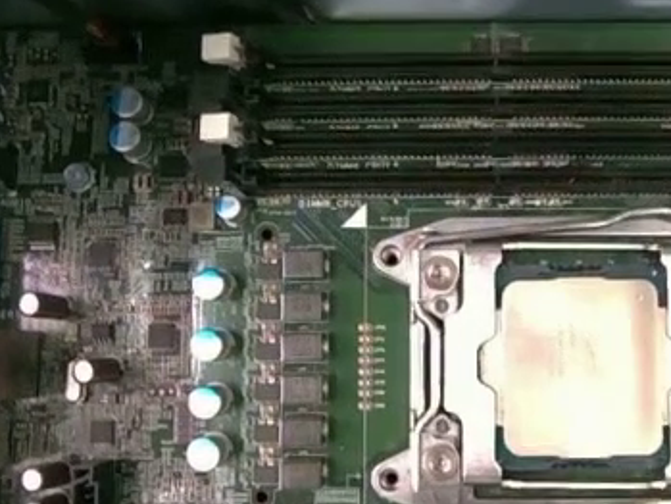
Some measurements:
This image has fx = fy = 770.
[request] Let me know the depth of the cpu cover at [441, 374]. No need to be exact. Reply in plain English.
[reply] From the look of it, the cpu cover at [441, 374] is 0.19 m from the camera.
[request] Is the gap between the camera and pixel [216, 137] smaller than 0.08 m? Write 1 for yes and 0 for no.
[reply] 0
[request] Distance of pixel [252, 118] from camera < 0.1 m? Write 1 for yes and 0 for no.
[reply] 0
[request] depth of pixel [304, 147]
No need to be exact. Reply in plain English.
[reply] Pixel [304, 147] is at a depth of 0.20 m.
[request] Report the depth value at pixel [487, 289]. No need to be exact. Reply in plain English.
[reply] In camera coordinates, pixel [487, 289] has a depth of 0.18 m.
